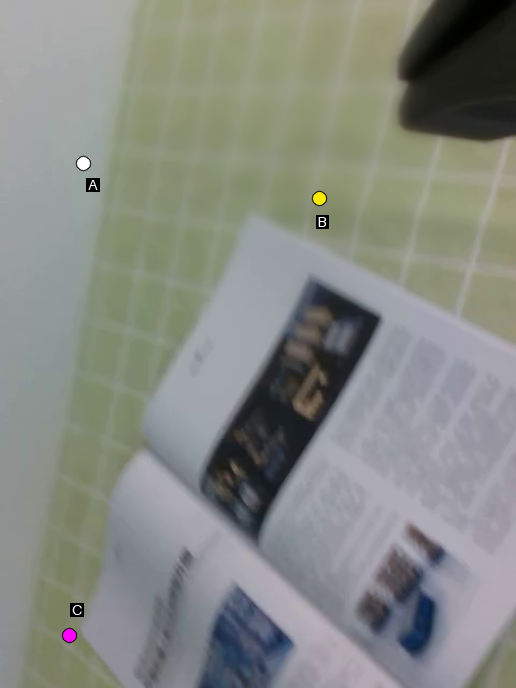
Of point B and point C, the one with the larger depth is point C.
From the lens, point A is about 55 cm away.
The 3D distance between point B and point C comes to 45 cm.
